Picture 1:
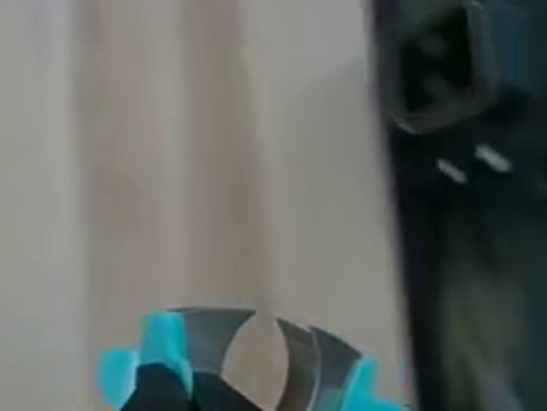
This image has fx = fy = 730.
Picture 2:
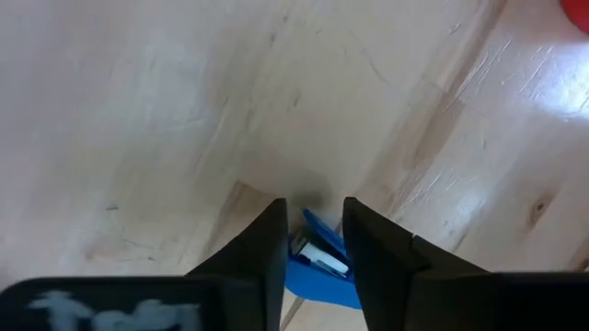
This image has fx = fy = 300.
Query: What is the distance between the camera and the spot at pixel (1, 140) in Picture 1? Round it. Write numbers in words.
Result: Twenty-three centimetres.
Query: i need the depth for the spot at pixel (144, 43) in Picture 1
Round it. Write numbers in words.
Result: Twenty-seven centimetres.
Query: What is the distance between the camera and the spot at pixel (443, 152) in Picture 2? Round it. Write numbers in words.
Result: Twelve centimetres.
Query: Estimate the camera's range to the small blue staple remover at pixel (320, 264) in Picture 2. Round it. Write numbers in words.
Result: Eleven centimetres.
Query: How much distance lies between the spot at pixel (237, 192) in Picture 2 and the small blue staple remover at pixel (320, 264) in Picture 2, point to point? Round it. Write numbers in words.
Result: Four centimetres.
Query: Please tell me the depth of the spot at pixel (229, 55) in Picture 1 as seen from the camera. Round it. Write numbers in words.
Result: Thirty centimetres.
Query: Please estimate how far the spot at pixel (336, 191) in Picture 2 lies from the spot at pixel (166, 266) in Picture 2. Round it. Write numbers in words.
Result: Seven centimetres.
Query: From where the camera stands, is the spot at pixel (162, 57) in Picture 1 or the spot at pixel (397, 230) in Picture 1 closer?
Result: The spot at pixel (162, 57) in Picture 1.
